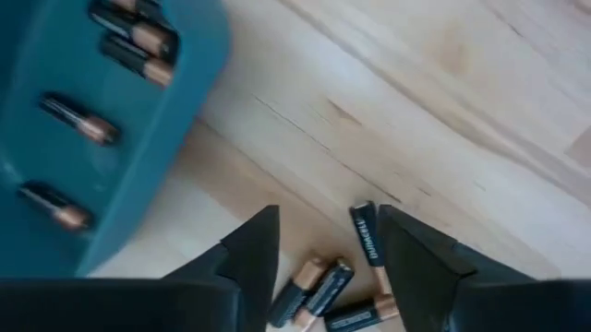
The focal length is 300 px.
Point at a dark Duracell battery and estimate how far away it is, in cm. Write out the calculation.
Pixel: (296, 291)
Edges: (287, 284), (305, 299)
Apparent size = √((305 − 287)² + (299 − 284)²) = 23 px
Real size ≈ 1.3 cm
Distance = focal length × real size / apparent size = 300 × 1.3 / 23 = 17.0 cm
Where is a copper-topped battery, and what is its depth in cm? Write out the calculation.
Pixel: (72, 217)
Edges: (24, 183), (86, 227)
Apparent size = √((86 − 24)² + (227 − 183)²) = 76 px
Real size ≈ 5.0 cm
Distance = focal length × real size / apparent size = 300 × 5.0 / 76 = 19.7 cm
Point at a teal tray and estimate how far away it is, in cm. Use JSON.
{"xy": [52, 60], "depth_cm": 18.2}
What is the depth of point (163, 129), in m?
0.135
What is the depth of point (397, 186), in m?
0.155
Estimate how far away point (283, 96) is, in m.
0.161
